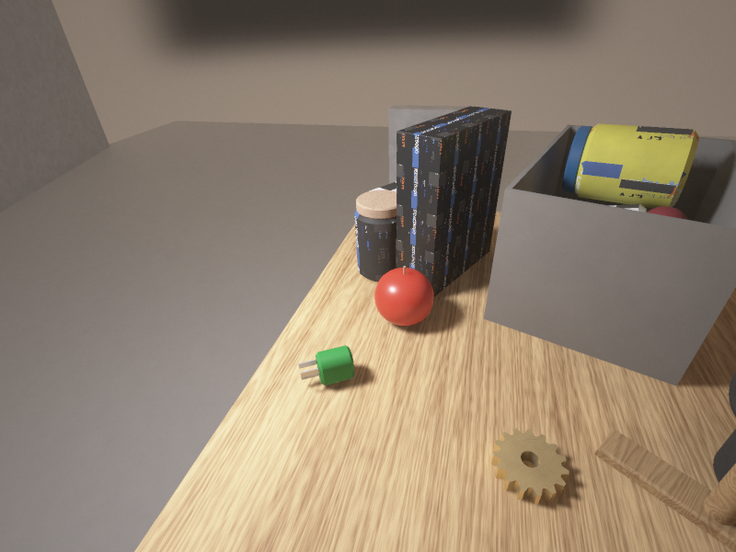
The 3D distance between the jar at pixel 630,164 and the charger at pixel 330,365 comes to 39.7 centimetres.
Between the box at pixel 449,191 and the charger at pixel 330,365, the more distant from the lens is the box.
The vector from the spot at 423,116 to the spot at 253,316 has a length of 126.0 centimetres.
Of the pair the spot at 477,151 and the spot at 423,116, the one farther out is the spot at 423,116.
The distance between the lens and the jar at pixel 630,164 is 43.8 centimetres.
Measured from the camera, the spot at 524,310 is 45.1 centimetres away.
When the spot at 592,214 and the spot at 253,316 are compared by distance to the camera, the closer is the spot at 592,214.
